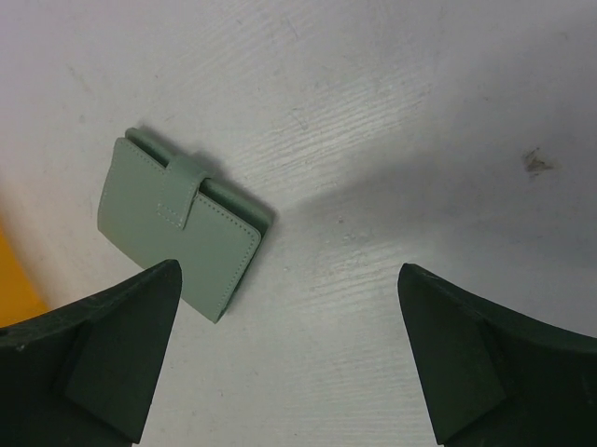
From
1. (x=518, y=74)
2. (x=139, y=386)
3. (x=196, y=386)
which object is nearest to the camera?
(x=139, y=386)

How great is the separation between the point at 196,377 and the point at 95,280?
0.341 ft

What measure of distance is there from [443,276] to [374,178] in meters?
0.059

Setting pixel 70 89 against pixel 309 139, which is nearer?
pixel 309 139

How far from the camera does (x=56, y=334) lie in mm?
72

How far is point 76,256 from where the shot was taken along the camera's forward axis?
0.273 meters

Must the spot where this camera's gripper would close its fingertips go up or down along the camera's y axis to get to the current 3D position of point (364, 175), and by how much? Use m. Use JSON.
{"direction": "up", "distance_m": 0.042}

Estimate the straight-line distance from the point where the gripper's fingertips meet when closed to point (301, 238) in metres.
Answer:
0.053

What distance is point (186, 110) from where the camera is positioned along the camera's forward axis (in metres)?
0.205

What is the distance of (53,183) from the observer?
26.0 centimetres

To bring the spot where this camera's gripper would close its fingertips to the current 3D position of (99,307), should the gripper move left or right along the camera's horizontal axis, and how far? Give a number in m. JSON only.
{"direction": "left", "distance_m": 0.047}

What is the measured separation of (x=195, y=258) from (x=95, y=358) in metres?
0.131

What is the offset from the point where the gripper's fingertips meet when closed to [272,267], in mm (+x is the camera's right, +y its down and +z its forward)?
(-11, 8, 64)

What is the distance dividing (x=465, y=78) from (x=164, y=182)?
158mm

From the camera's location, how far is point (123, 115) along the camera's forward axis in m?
0.221

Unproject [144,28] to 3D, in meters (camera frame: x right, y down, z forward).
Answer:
(-0.084, -0.107, 0.200)

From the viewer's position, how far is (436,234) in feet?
0.574

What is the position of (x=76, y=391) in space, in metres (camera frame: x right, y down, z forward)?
(-0.046, 0.036, 0.077)

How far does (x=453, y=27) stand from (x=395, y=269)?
11.2 cm

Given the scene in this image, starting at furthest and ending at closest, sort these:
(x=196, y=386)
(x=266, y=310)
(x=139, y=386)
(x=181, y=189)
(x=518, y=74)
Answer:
(x=196, y=386) → (x=266, y=310) → (x=181, y=189) → (x=518, y=74) → (x=139, y=386)

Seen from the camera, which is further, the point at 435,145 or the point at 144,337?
the point at 435,145

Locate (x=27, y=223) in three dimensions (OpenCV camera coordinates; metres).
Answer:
(-0.210, 0.001, 0.283)

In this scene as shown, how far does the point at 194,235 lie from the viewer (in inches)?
8.23

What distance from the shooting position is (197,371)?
261 mm

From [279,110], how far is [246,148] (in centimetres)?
2.8

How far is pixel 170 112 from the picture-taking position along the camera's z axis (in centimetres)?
20.8
